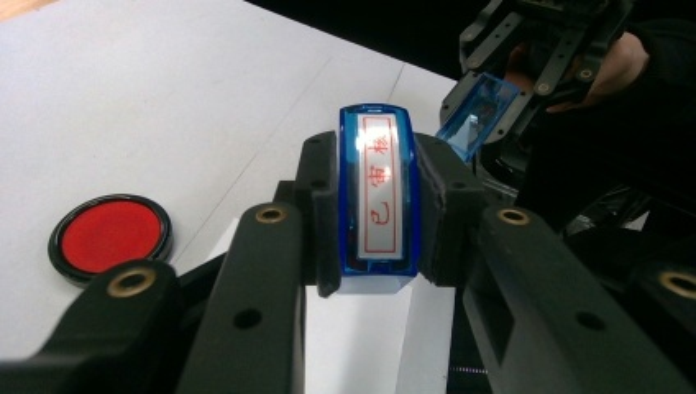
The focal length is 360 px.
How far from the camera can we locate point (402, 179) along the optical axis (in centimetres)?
10.1

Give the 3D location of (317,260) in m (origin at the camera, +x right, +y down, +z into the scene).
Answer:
(-0.008, 0.016, 0.092)

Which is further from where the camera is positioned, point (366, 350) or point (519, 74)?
point (519, 74)

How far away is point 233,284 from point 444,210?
51 mm

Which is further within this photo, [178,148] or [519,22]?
[178,148]

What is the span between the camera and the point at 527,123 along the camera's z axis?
194 mm

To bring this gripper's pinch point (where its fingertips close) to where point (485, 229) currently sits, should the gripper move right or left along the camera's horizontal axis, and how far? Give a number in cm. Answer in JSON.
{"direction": "right", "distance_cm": 2.5}

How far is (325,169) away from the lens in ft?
0.308

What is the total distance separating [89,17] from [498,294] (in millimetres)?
507

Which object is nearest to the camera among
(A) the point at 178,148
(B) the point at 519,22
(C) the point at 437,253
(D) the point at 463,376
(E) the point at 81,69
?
(C) the point at 437,253

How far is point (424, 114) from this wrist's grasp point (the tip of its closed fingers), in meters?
0.353

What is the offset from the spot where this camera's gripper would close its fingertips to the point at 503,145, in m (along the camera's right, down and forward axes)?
(0.082, -0.024, 0.090)

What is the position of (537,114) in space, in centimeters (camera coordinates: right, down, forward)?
(10.5, -4.6, 19.7)

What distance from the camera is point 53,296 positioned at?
21.1 centimetres

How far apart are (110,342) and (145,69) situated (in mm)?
389

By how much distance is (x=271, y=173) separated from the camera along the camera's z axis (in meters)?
0.315

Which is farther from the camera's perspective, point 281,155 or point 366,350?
point 281,155

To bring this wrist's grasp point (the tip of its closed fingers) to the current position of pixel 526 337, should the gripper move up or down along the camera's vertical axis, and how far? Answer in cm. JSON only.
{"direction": "down", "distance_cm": 2.8}

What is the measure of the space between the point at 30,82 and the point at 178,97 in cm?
12.0

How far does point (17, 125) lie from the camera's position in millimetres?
282

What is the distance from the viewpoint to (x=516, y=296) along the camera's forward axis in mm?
62

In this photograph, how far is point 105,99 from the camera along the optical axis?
0.324 m

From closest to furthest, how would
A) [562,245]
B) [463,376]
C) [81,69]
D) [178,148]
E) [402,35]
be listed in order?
[562,245], [463,376], [178,148], [81,69], [402,35]

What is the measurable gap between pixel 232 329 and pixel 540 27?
24.3 cm

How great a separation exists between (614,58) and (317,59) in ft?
1.055

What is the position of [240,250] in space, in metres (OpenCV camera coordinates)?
(-0.021, 0.010, 0.068)

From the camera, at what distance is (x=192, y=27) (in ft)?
1.425
